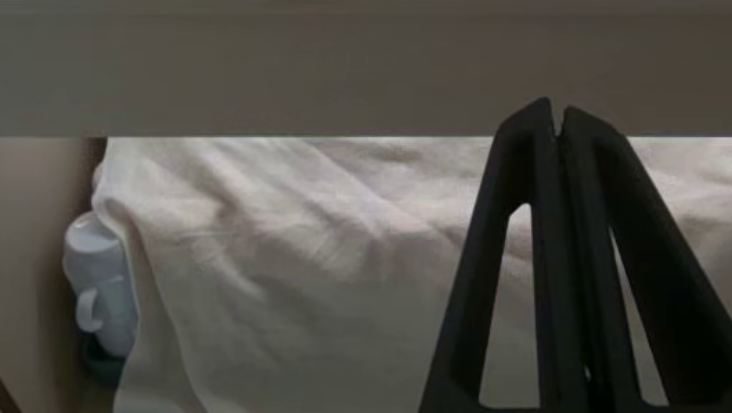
How much distance separates the camera from pixel <354, 356>? Answer in centimetres. about 82.4 centimeters
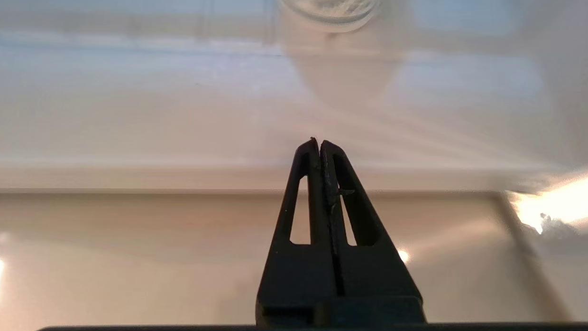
How much distance separates the camera from pixel <9, 64>? Answer in centimetres. about 17.7 centimeters
